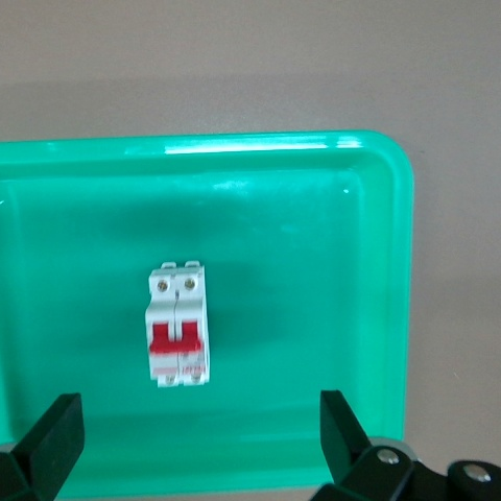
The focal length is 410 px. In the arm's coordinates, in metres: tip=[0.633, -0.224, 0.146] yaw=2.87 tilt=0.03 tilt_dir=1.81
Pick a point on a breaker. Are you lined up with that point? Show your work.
Breaker: pixel (177, 336)
Where the gripper would land: (206, 328)
Error right in the picture ≈ -0.018 m
Error up in the picture ≈ -0.004 m
Picture right, in the arm's axes = (cos(yaw), sin(yaw)) = (cos(2.87), sin(2.87)) = (-0.963, 0.268)
Picture up, in the arm's axes = (-sin(yaw), cos(yaw)) = (-0.268, -0.963)
Move = error right × picture right + error up × picture up = -0.018 × (-0.963, 0.268) + (-0.004) × (-0.268, -0.963) = (0.018, -0.001) m
Target = tip + move = (0.633, -0.224) + (0.018, -0.001) = (0.651, -0.225) m
Distance to move = √(0.018² + (-0.001)²) = 0.018 m
Lined up (within 0.02 m)? 0.018 < 0.02, so yes
